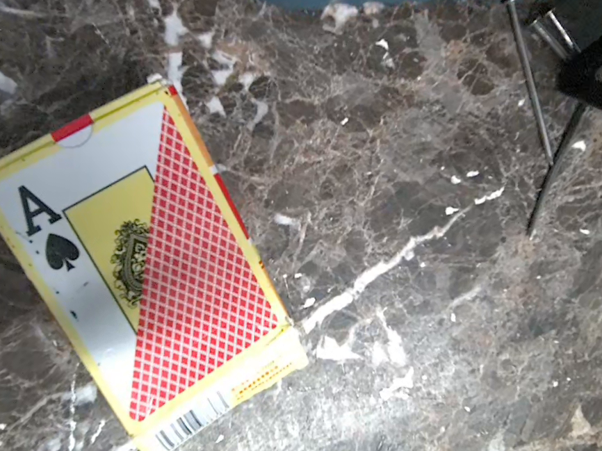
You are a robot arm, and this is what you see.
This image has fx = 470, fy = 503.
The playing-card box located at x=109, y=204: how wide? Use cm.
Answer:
Approx. 6.4 centimeters
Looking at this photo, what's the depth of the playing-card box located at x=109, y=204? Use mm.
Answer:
Approx. 150 millimeters
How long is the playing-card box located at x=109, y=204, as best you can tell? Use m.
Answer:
Approx. 0.103 meters
